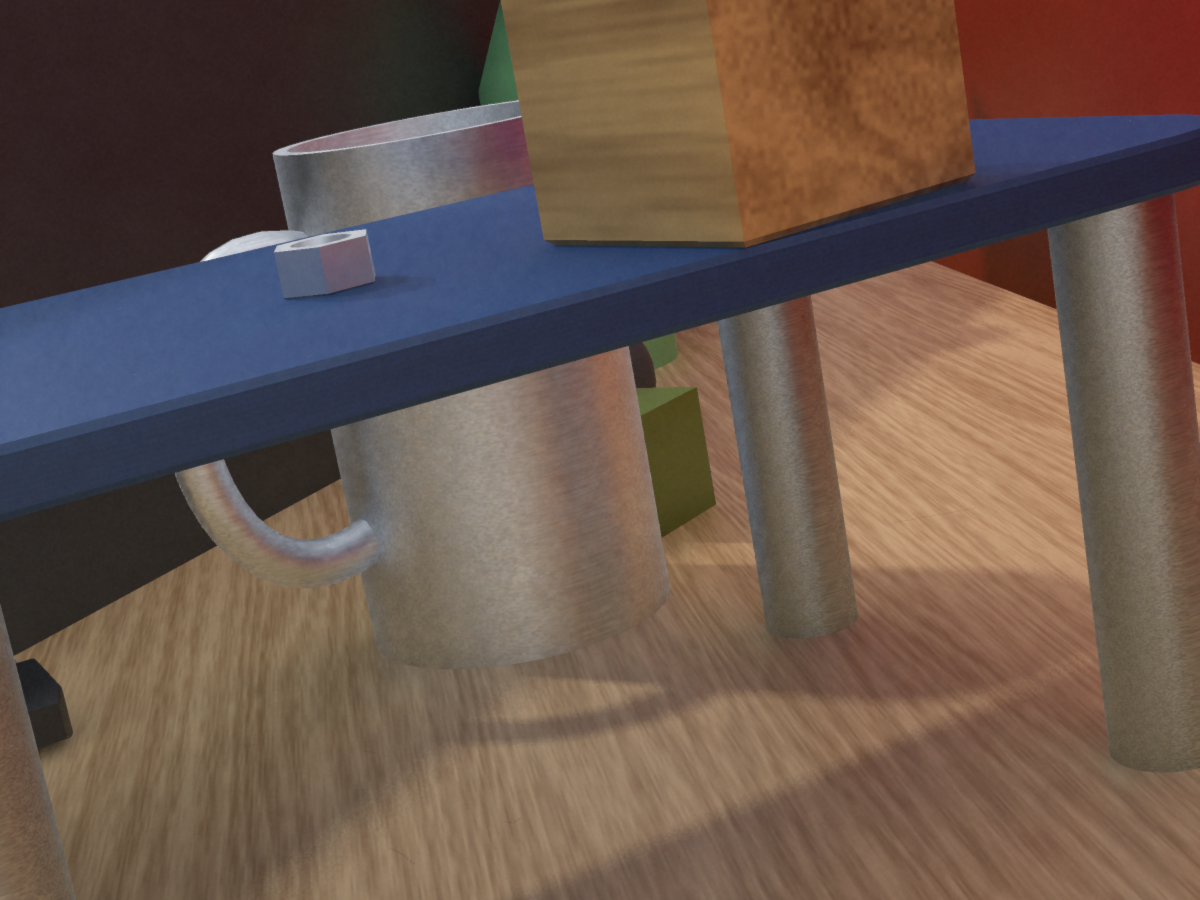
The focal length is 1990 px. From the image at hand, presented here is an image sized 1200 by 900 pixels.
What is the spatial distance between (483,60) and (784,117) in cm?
43.2

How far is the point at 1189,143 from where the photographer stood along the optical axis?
283 mm

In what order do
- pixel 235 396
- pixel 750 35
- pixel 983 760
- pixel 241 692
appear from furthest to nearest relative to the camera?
pixel 241 692, pixel 983 760, pixel 750 35, pixel 235 396

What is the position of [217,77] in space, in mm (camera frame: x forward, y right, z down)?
(545, -105, -102)

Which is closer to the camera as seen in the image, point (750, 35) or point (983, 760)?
point (750, 35)

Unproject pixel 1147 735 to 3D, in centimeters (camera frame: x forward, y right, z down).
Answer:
(30.5, 8.4, 4.4)

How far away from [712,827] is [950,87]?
12.1cm

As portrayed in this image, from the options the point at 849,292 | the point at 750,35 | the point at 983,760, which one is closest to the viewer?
the point at 750,35

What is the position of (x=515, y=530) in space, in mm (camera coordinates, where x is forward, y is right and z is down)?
(398, -17, 16)

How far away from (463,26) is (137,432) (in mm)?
466

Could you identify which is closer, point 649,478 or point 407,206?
point 407,206

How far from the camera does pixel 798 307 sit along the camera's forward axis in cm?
37.6

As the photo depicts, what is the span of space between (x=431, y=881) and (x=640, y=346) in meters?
0.26

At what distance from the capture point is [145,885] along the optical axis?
0.33m

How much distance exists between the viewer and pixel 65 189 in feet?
1.61

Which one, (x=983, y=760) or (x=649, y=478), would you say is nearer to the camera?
(x=983, y=760)

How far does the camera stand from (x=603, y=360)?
0.41 m

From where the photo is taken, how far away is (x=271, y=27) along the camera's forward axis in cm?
56.7

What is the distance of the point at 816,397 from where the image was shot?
381 mm

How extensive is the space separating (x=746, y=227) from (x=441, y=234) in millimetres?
83

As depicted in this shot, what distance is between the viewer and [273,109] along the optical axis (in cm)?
56.7

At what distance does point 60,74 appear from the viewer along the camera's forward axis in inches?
19.35

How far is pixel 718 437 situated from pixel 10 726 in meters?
0.36
